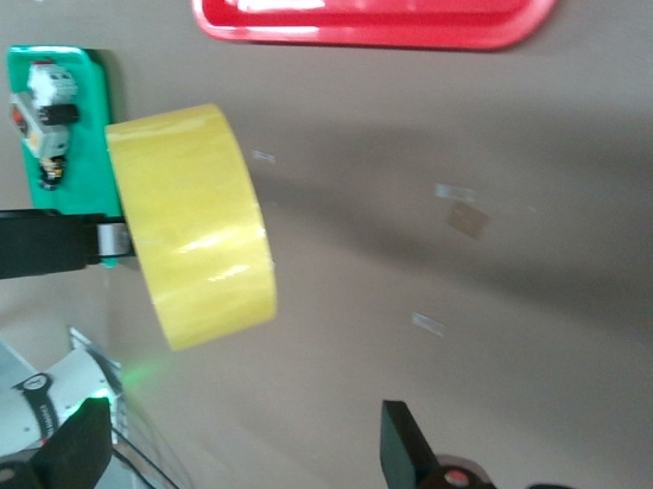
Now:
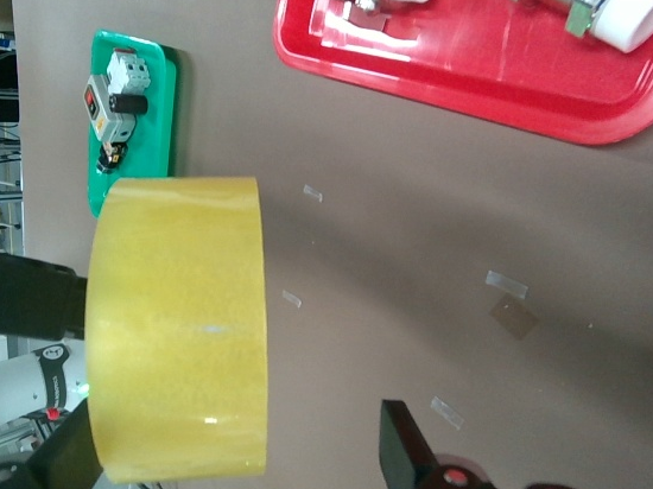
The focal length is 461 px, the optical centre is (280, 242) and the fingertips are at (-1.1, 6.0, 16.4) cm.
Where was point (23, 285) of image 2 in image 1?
[39, 235]
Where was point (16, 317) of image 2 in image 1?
[48, 258]
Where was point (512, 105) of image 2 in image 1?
[425, 29]
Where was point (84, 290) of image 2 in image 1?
[95, 224]
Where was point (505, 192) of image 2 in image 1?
[435, 110]
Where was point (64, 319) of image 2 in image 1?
[83, 254]
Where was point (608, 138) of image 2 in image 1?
[511, 38]
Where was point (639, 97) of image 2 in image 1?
out of view
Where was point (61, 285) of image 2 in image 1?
[73, 224]
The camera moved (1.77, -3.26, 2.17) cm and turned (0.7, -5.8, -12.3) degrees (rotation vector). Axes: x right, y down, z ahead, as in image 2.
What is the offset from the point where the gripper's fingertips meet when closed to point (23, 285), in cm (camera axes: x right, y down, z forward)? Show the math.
In image 1: (39, 235)
Lens distortion: small
Corrected for the turn = (39, 235) rotated by (-0.7, 5.8, 12.3) degrees = (101, 197)
Shift in y = 197 - 285 = -88 px
Pixels from centre = 197 - 242 = -45 px
Depth = (focal length · move down - pixels from centre · move ahead) / shift = (461 · (-3.26) - (-45) · 2.17) / (-88) = (-1502.86 - (-97.65)) / (-88) = -1405.21 / (-88) = 16.0 cm
Right of the camera = (x - centre x) · depth / focal length = (23 - 280) · 16.0 / 461 = -8.9 cm
Down from the camera = (y - centre y) · depth / focal length = (285 - 242) · 16.0 / 461 = 1.5 cm
Offset = (right, down, depth) - fingertips = (-8.9, 1.5, 16.0) - (-1.1, 6.0, 16.4) = (-7.8, -4.5, -0.4) cm
Is that point where the fingertips would close? no
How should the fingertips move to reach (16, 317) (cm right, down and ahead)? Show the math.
In image 1: (48, 258)
Lens distortion: small
Corrected for the turn = (48, 258) rotated by (-0.7, 5.8, 12.3) degrees = (105, 220)
Shift in y = 220 - 317 = -97 px
Pixels from centre = 220 - 242 = -22 px
Depth = (focal length · move down - pixels from centre · move ahead) / shift = (461 · (-3.26) - (-22) · 2.17) / (-97) = (-1502.86 - (-47.74)) / (-97) = -1455.12 / (-97) = 15.0 cm
Right of the camera ≈ -8.8 cm
Down from the camera ≈ 2.4 cm
Offset = (right, down, depth) - fingertips = (-8.8, 2.4, 15.0) - (-1.1, 6.0, 16.4) = (-7.7, -3.6, -1.4) cm
Is that point where the fingertips would close? no
